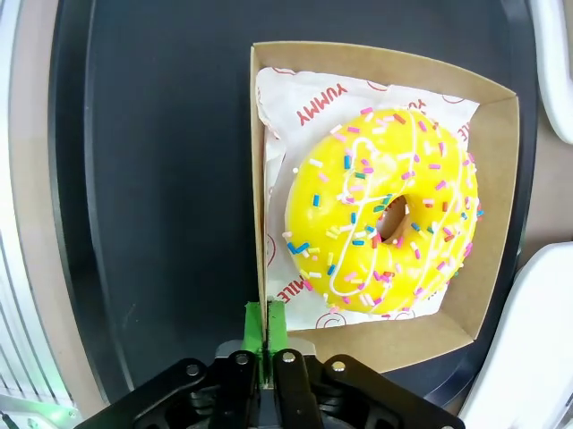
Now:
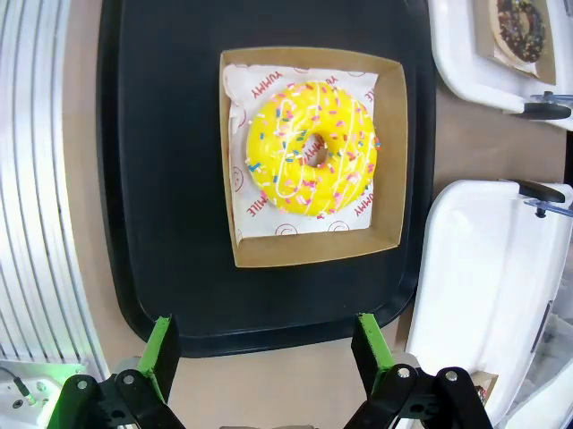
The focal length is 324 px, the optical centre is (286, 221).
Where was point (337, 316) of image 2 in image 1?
hidden
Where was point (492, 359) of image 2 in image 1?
[527, 419]
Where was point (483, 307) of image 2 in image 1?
[533, 375]
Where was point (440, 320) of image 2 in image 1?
[490, 396]
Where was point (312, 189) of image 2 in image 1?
[385, 285]
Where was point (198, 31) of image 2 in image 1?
[212, 11]
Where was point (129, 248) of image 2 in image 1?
[109, 332]
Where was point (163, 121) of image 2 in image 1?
[151, 156]
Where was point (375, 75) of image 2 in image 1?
[476, 104]
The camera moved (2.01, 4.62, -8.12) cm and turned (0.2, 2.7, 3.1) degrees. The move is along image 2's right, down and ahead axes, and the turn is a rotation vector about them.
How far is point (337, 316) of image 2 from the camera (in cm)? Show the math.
Same point in image 1: hidden, so can't triangulate
Depth by eye: about 28.8 cm
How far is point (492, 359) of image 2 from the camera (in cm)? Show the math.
Same point in image 1: (527, 419)
Lens distortion: too large to triangulate
Depth by eye: about 38.7 cm
